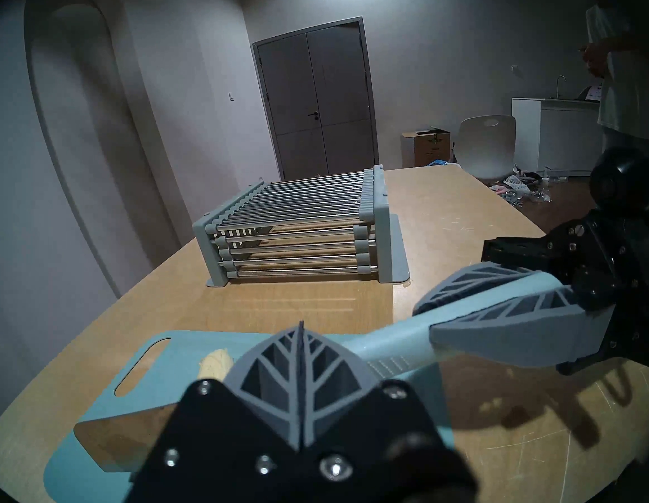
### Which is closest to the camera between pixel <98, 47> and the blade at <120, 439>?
The blade at <120, 439>

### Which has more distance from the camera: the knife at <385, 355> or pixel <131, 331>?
Pixel <131, 331>

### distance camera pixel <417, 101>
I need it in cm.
About 356.8 centimetres

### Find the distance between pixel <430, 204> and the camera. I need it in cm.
About 50.8 centimetres

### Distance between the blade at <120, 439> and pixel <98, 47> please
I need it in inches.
About 86.6 inches

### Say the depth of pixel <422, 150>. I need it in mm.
About 3227 millimetres

